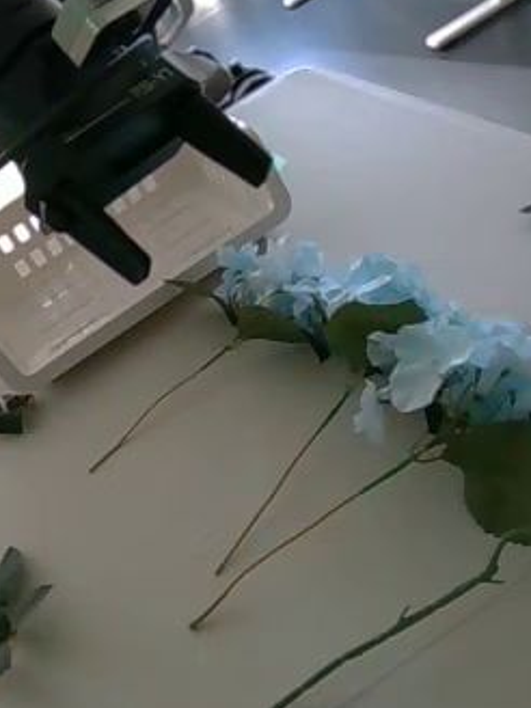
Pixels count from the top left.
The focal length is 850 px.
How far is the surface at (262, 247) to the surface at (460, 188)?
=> 21.7 cm
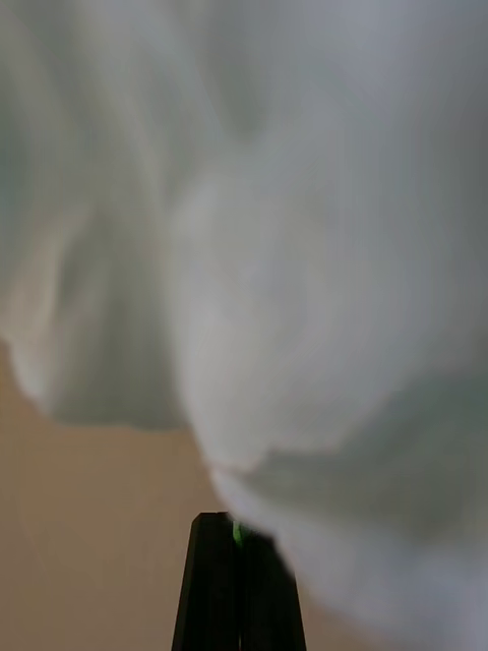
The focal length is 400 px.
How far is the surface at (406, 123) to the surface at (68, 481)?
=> 23.7 cm
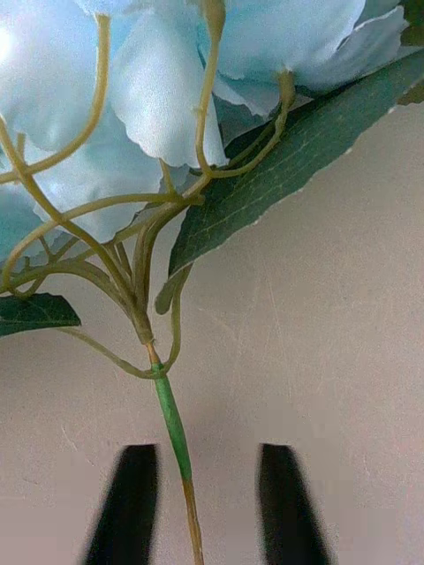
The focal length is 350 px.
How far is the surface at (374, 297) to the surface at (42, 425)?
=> 12.5 cm
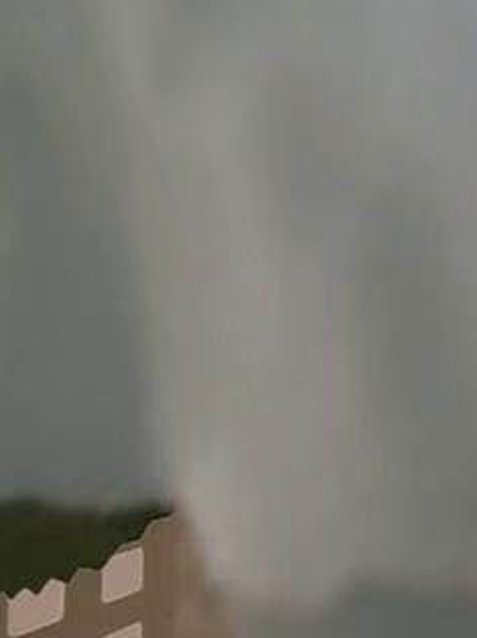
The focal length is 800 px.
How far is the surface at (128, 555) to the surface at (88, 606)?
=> 2.3 cm
